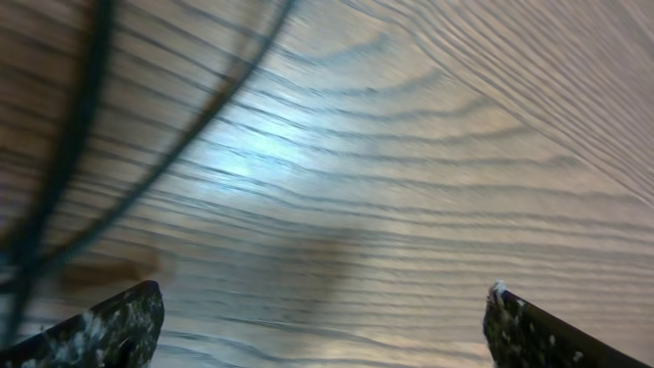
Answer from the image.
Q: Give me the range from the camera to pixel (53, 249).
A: Around 9.5 centimetres.
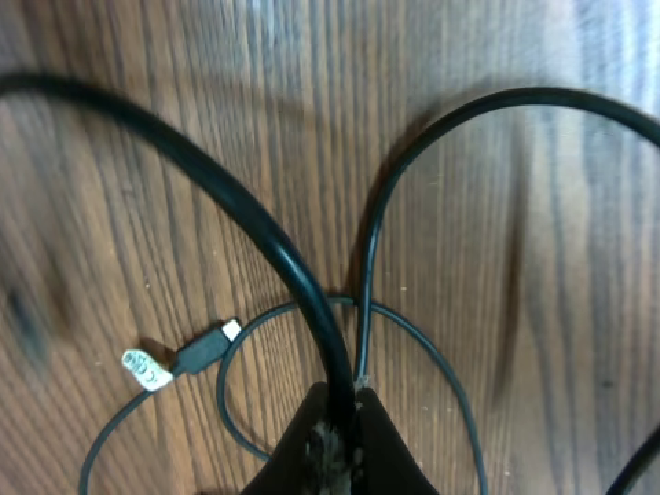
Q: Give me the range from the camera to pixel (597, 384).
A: Around 18.3 centimetres.
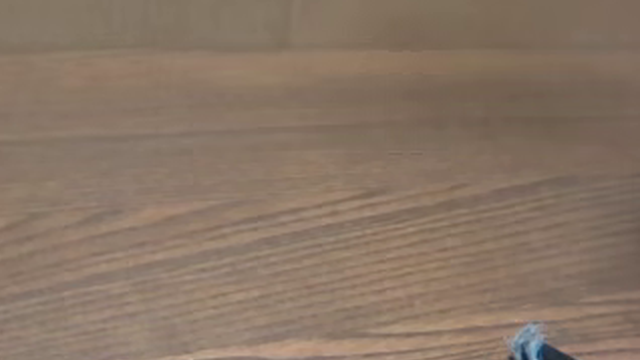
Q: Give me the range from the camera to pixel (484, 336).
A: Around 37.1 centimetres.
